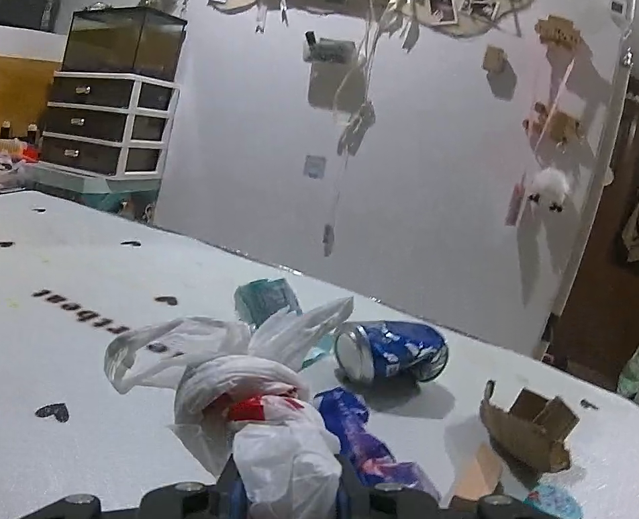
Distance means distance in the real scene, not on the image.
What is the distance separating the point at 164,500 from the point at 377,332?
372 mm

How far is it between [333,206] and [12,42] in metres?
1.198

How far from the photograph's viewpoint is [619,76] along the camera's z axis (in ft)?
3.237

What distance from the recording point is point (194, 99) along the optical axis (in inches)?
54.57

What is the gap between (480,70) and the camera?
43.09 inches

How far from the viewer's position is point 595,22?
96.7cm

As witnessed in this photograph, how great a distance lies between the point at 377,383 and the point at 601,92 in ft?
3.141

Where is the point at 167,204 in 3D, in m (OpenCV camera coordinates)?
(-0.452, -0.175, 1.458)

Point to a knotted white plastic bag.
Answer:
(272,430)

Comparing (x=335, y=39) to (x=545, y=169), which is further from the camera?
(x=335, y=39)

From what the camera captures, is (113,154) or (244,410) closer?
(244,410)

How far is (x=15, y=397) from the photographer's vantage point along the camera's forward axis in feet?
1.013

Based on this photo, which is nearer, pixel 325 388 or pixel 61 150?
pixel 325 388

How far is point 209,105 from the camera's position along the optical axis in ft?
4.492

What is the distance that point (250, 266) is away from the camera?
74.3 centimetres

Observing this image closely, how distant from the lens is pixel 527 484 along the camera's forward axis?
0.356 metres

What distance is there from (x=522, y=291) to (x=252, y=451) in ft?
3.722

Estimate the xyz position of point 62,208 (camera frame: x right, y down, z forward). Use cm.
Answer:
(-48.5, -11.4, 86.6)
